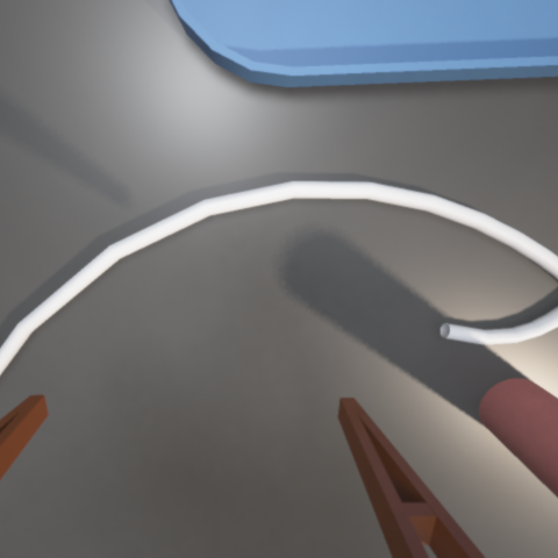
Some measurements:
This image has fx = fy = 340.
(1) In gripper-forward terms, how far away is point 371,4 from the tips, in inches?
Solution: About 2.5 inches.
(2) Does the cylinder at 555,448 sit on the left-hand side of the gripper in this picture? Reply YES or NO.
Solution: NO.
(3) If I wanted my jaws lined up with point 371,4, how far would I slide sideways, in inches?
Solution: 2.1 inches right.
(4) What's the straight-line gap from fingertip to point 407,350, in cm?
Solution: About 10.4 centimetres.
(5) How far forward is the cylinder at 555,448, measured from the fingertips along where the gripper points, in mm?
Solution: About 24 millimetres.
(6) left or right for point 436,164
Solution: Right.
